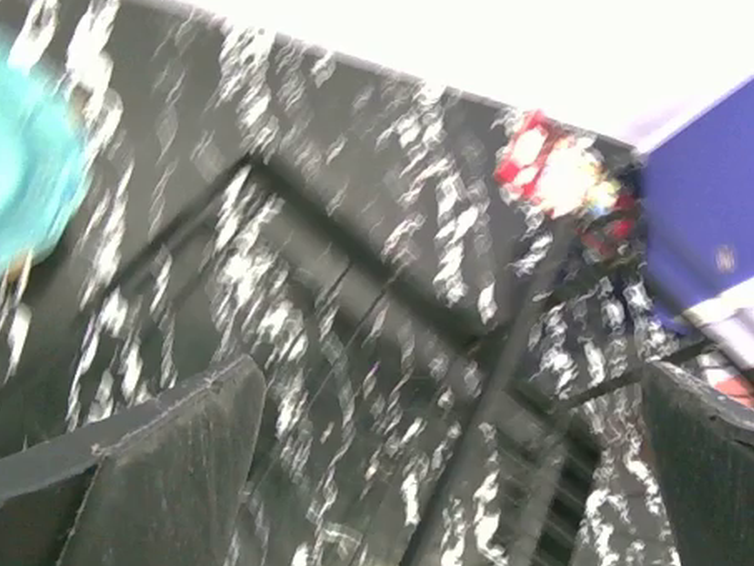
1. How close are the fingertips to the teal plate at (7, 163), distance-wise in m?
About 0.434 m.
